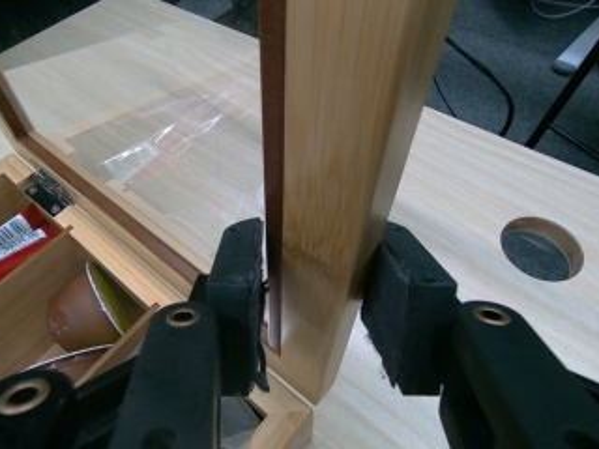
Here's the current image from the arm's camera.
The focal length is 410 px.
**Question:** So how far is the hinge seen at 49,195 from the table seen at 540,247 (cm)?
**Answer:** 31.1 centimeters.

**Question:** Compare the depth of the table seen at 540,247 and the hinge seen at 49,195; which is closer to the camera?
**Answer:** The hinge.

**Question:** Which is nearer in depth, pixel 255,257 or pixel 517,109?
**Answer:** Pixel 255,257.

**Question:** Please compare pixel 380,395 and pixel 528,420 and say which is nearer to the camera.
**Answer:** Pixel 528,420.

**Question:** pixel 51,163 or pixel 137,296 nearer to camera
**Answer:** Pixel 137,296.

